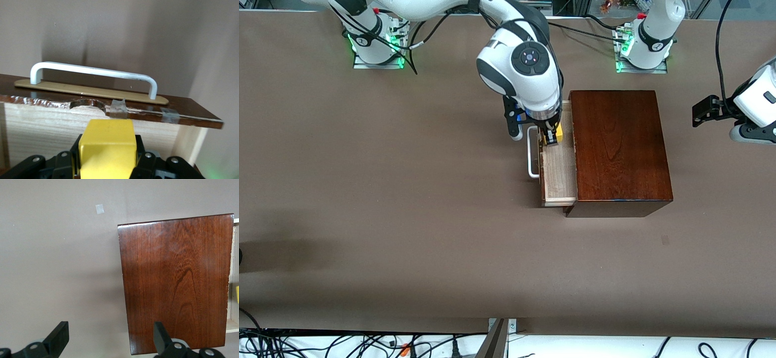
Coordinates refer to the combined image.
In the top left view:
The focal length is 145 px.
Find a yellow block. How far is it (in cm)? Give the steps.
Position in the image: (107, 147)
Opposite edges: (78, 148), (136, 148)
Span in pixels = 136 - 78 = 58 px
True span ~ 5.2 cm
Depth = focal length * true span / span in pixels = 145 * 5.2 / 58 = 13.0 cm
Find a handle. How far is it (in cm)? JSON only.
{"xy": [93, 72], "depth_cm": 18.7}
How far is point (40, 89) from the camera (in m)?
0.18
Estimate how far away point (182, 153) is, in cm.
23.0
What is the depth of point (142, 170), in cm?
9.1
